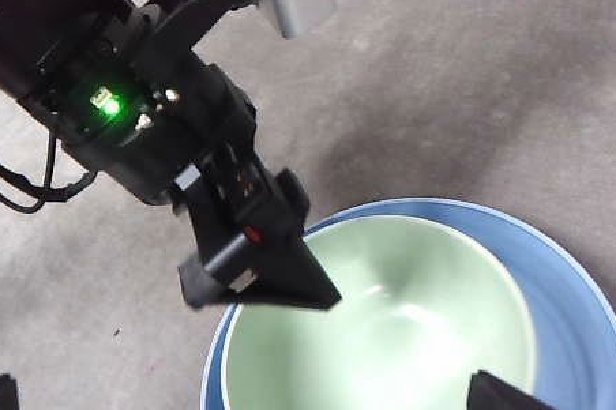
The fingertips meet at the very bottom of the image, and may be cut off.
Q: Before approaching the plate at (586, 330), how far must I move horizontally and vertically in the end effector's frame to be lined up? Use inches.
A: The in-plane displacement from the gripper axis to the plate at (586, 330) amounts to 6.0 in to the right and 2.5 in down.
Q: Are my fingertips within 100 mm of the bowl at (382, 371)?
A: no
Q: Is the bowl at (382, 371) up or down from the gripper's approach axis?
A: In the gripper's own frame, pointing straight at the bowl at (382, 371) requires the gripper to move down.
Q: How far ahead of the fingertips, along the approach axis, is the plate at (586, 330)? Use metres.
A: The along-axis distance from the fingertips to the plate at (586, 330) works out to 0.139 m.
